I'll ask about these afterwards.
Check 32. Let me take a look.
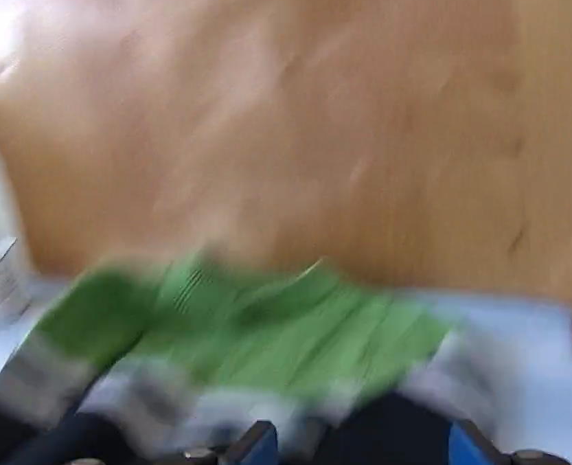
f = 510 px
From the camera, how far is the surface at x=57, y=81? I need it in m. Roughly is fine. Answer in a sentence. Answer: The surface at x=57, y=81 has a depth from the camera of 0.45 meters.
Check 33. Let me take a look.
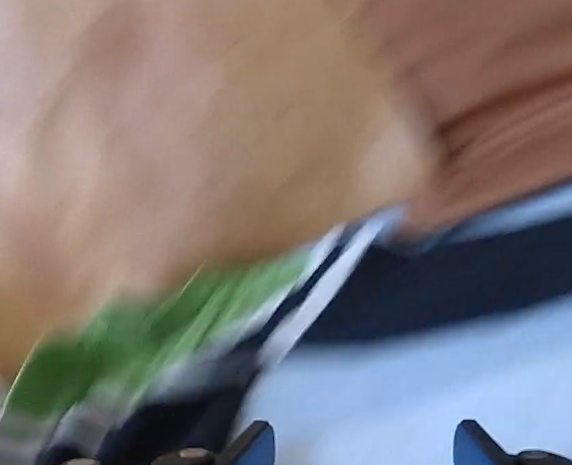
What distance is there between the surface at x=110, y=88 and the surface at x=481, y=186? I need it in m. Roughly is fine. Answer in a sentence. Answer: The real-world distance between the surface at x=110, y=88 and the surface at x=481, y=186 is approximately 0.32 meters.
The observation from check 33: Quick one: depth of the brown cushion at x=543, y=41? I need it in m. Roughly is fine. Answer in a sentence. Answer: The picture puts the brown cushion at x=543, y=41 at a depth of 0.32 meters.
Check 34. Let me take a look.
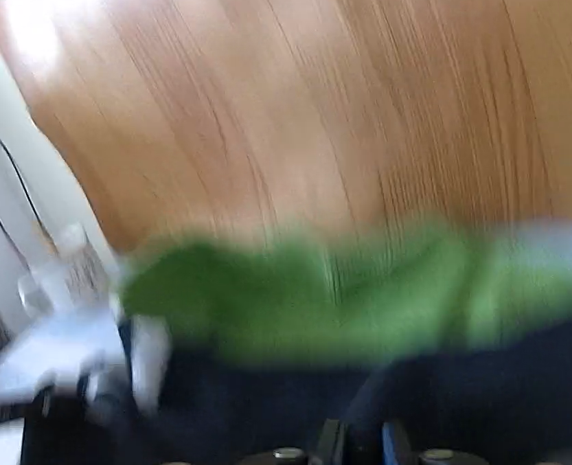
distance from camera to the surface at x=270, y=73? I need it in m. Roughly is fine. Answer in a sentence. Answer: The distance from the camera to the surface at x=270, y=73 is 0.34 meters.
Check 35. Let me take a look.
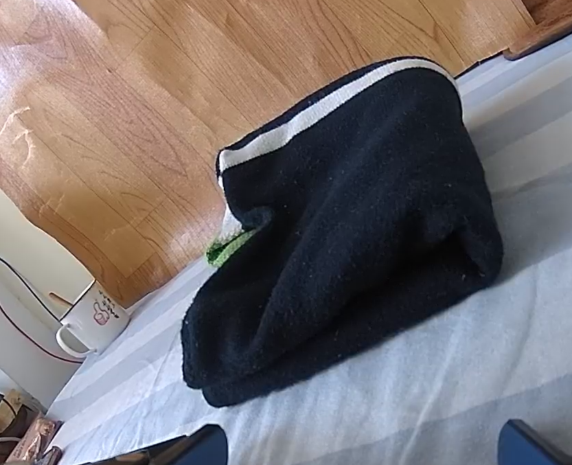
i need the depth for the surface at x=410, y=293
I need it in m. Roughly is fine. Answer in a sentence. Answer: From the lens, the surface at x=410, y=293 is about 0.21 meters away.
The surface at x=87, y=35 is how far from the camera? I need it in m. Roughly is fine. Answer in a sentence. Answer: Judging by eye, the surface at x=87, y=35 is 0.57 meters from the camera.
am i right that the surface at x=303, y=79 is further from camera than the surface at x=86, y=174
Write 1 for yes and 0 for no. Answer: 0
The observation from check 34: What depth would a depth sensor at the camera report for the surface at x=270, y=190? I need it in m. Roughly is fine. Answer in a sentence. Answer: The camera is separated from the surface at x=270, y=190 by 0.40 meters.
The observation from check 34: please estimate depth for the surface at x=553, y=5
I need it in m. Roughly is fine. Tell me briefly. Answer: The surface at x=553, y=5 sits 0.22 meters from the camera.
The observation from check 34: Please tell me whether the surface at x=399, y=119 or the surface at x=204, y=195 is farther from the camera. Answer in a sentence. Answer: Of the surface at x=399, y=119 and the surface at x=204, y=195, the one with the larger depth is the surface at x=204, y=195.
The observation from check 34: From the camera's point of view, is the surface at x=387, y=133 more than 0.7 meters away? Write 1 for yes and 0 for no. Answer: 0
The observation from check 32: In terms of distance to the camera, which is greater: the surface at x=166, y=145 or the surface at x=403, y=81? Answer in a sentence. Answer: Given the surface at x=166, y=145 and the surface at x=403, y=81, the farther one from the lens is the surface at x=166, y=145.
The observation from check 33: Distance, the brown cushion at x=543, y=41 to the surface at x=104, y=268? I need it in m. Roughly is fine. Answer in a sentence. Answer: In the real scene, the brown cushion at x=543, y=41 and the surface at x=104, y=268 are separated by 0.44 meters, point to point.
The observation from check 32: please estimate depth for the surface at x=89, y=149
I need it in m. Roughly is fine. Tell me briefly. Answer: The surface at x=89, y=149 is at a depth of 0.47 meters.
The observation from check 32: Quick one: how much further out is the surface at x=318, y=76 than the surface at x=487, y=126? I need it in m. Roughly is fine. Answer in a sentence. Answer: The depth gap between the surface at x=487, y=126 and the farther surface at x=318, y=76 is 0.05 meters.
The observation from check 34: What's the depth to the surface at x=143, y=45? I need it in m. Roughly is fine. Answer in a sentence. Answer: The distance from the camera to the surface at x=143, y=45 is 0.37 meters.
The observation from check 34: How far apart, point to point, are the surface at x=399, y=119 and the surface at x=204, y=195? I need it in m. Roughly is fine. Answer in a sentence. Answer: Measured in 3D, the distance from the surface at x=399, y=119 to the surface at x=204, y=195 is 0.20 meters.
